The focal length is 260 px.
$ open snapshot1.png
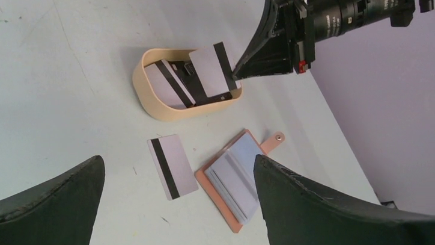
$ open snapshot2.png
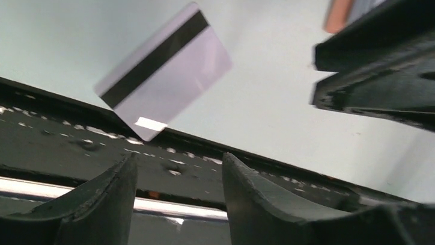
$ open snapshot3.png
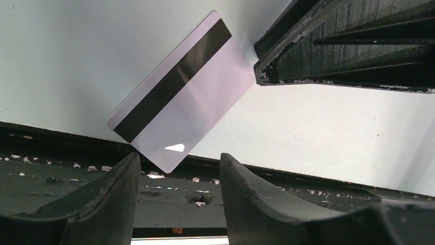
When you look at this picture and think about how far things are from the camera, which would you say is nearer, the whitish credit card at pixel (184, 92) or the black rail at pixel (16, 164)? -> The black rail is closest.
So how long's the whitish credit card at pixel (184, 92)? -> That's around 87 mm.
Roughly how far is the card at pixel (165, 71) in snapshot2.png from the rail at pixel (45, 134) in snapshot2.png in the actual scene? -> Close to 87 mm.
